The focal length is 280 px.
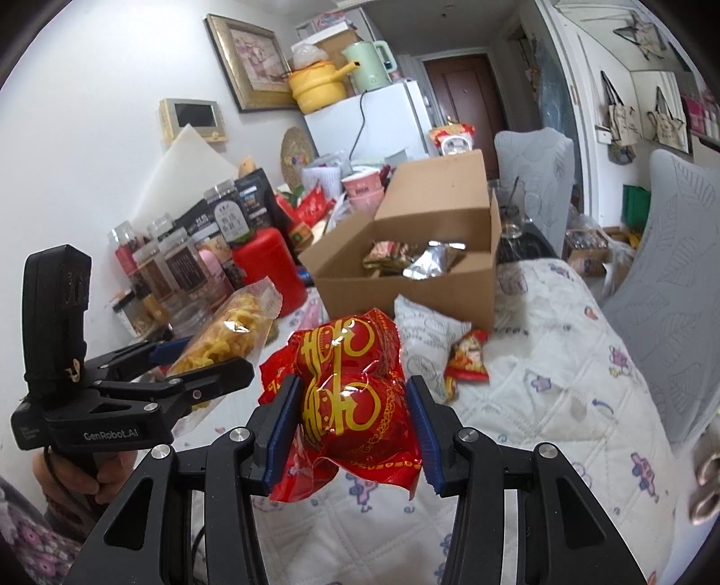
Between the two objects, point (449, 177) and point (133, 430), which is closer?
point (133, 430)

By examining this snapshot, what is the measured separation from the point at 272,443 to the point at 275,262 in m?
0.42

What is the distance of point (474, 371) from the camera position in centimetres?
25.7

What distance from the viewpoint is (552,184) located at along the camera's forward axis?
0.47 meters

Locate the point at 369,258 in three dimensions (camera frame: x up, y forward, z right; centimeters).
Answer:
(8.7, 48.3, 2.7)

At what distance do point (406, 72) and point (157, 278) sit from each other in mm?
3743

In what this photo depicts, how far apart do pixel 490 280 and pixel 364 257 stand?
0.897 feet

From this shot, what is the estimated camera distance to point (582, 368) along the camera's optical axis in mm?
209

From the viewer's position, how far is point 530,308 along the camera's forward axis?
12.04 inches

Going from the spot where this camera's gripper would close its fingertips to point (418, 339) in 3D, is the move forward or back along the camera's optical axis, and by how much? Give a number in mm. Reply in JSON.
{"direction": "forward", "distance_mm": 118}

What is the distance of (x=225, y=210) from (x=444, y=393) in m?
0.41

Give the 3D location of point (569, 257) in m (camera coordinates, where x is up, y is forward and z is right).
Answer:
(0.292, 1.238, 1.253)

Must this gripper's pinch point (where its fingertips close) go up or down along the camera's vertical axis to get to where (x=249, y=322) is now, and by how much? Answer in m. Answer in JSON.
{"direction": "up", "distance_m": 0.027}

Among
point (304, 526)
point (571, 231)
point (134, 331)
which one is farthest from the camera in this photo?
point (571, 231)

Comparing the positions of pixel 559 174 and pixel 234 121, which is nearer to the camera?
pixel 559 174

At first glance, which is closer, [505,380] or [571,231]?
[505,380]

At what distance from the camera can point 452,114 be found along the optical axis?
9.482 ft

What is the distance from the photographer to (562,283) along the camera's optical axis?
31.7 cm

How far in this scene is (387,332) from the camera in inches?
4.88

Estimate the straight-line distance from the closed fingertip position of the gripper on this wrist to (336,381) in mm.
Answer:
33

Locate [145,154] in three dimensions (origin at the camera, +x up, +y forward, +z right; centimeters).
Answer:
(36.1, 43.8, -49.3)

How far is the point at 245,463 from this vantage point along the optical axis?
2.60 inches

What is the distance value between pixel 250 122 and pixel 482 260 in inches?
35.77

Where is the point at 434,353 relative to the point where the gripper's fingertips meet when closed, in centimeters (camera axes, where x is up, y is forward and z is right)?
(-0.5, 11.0, 7.0)

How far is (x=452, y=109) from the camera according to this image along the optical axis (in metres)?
2.85

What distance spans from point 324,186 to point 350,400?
0.69m

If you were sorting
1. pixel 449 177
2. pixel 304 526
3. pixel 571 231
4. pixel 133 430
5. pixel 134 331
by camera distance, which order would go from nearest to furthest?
pixel 133 430 → pixel 304 526 → pixel 134 331 → pixel 449 177 → pixel 571 231
